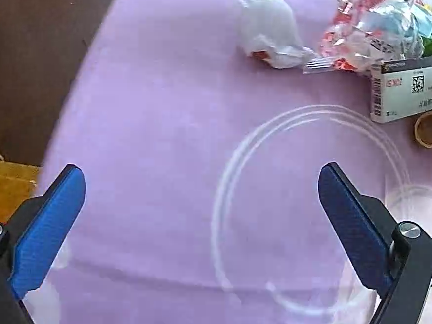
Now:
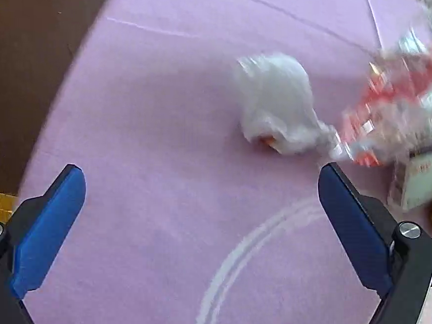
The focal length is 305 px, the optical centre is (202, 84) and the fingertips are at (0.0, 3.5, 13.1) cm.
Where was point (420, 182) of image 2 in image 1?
[395, 95]
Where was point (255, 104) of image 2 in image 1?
[251, 27]
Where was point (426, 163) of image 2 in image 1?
[398, 79]
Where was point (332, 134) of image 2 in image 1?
[314, 55]
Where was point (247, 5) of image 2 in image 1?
out of view
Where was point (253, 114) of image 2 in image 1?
[250, 34]
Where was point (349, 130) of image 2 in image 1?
[325, 45]
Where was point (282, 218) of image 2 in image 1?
[280, 118]
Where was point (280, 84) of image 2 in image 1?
[271, 15]
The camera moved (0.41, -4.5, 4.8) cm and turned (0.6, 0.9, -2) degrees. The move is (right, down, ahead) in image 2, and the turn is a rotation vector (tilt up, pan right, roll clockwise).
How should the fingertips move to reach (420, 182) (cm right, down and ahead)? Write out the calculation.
Same point in image 1: (395, 95)
Lens distortion: too large to triangulate
Depth: about 14.4 cm
Right of the camera: about 13.3 cm
Down from the camera: about 6.0 cm
Offset = (right, down, depth) - fingertips = (13.3, 6.0, 14.4) - (0.0, 3.5, 13.1) = (13.3, 2.5, 1.3) cm
Between the fingers? no
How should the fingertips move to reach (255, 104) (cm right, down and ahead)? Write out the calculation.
Same point in image 1: (251, 27)
Lens distortion: small
Corrected for the turn = (251, 27) rotated by (-0.6, -0.9, 2) degrees = (248, 32)
Shift in y = 32 - 104 = -72 px
Pixels from centre = 32 - 84 = -52 px
Depth = (focal length * move down - pixels from centre * move ahead) / shift = (305 * (-4.5) - (-52) * 4.8) / (-72) = (-1372.5 - (-249.6)) / (-72) = -1122.9 / (-72) = 15.6 cm
Right of the camera = (x - centre x) * depth / focal length = (255 - 202) * 15.6 / 305 = 2.7 cm
Down from the camera = (y - centre y) * depth / focal length = (104 - 84) * 15.6 / 305 = 1.0 cm
Offset = (right, down, depth) - fingertips = (2.7, 1.0, 15.6) - (0.0, 3.5, 13.1) = (2.7, -2.5, 2.5) cm
Between the fingers? no
